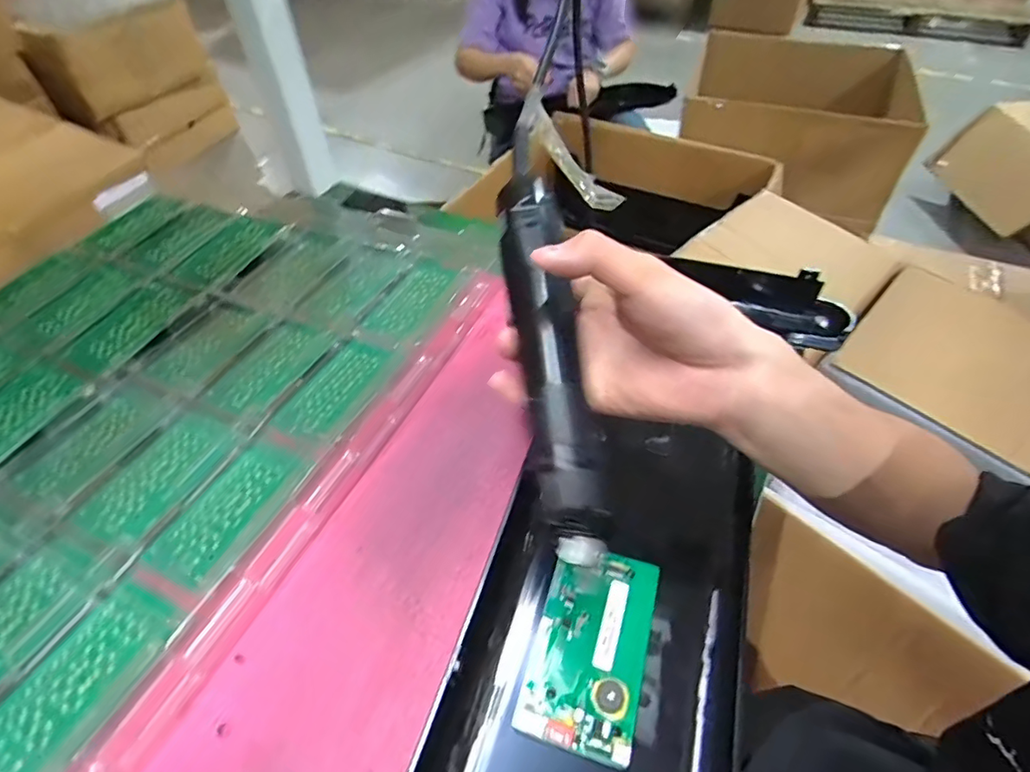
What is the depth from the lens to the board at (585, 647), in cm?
31.2
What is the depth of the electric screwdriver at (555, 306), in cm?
31.1
